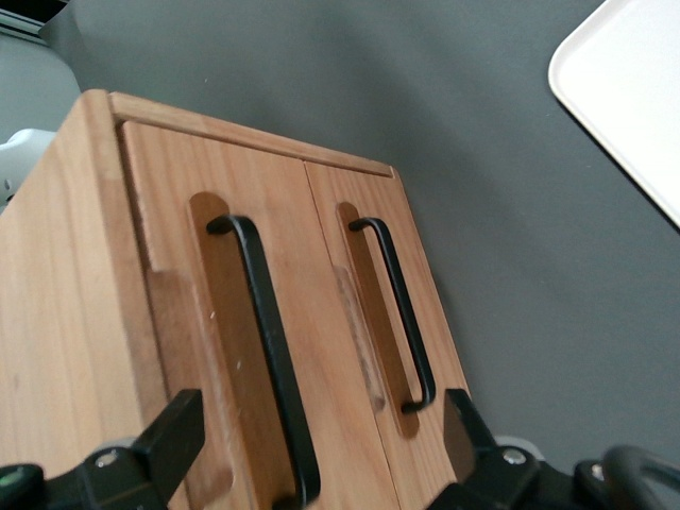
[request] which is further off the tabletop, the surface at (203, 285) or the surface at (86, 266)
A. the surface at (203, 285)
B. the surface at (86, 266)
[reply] B
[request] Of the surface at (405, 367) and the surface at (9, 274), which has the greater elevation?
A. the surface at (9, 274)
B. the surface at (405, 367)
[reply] A
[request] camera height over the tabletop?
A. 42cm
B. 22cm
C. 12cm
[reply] A
